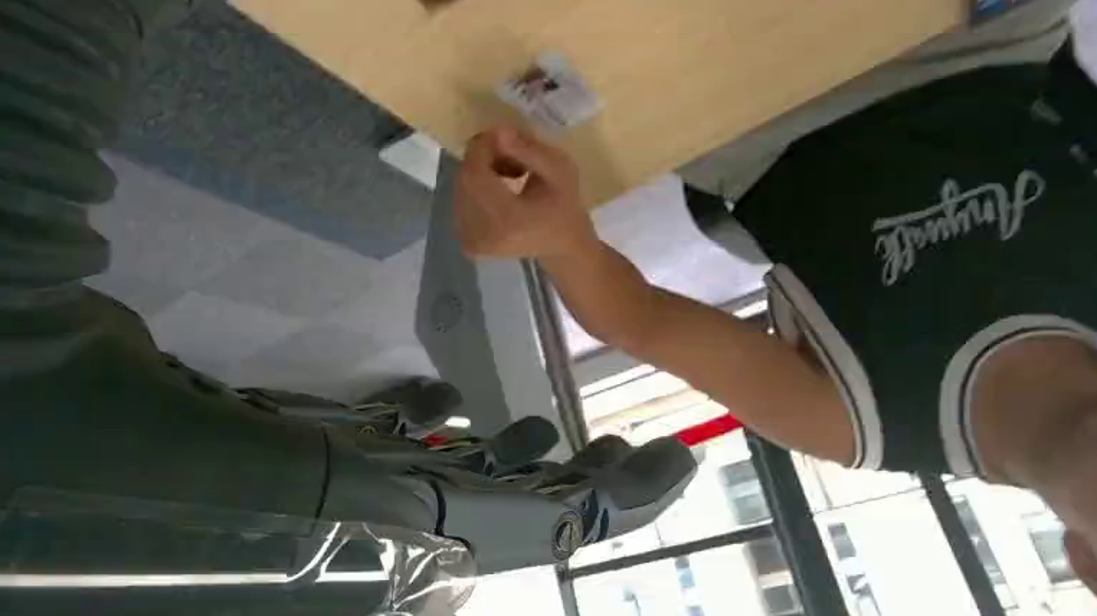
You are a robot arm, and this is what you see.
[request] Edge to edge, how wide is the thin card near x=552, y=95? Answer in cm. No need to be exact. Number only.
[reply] 5
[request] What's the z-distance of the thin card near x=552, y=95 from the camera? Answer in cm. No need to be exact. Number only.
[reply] 47
